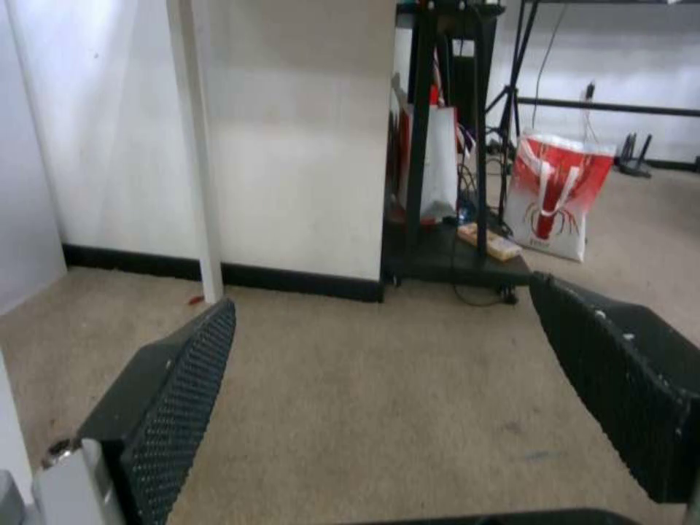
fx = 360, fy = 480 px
Estimate the camera's range to pixel 28,276. [inches]
approx. 34.7 inches
does pixel 579,432 sit closer to the lens than pixel 593,246 does
Reply YES or NO.
YES
Guess how far pixel 277,115 is from the lens. [inches]
approx. 32.6 inches
Taking depth into account, what's the distance between pixel 28,276 and pixel 132,379? [inches]
approx. 43.3 inches
farther from camera: pixel 132,379 or pixel 371,267?
pixel 371,267
How far does the camera sit from pixel 283,184? [inches]
approx. 34.6 inches
